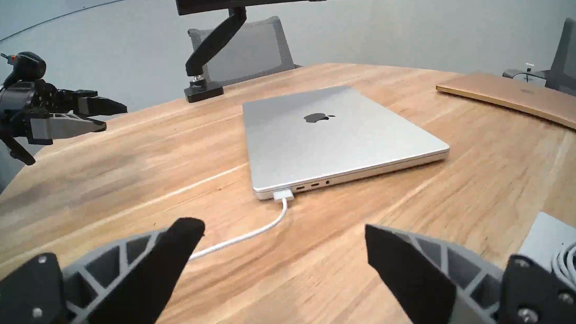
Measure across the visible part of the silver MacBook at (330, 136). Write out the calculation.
Actual size ≈ 21.6 cm
Opposite edges: (248, 152), (410, 122)
Size in pixels = sqrt((410 - 248)^2 + (152 - 122)^2) = 165 px
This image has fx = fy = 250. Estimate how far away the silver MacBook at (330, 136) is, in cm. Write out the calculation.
Distance from the camera = focal length * actual size / size in pixels = 250 * 21.6 / 165 = 32.7 cm
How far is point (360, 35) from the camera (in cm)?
253.3
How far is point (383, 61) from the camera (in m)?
2.634
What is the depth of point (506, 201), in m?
0.200
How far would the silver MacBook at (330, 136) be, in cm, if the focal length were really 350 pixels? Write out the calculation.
Distance from the camera = focal length * actual size / size in pixels = 350 * 21.6 / 165 = 45.8 cm
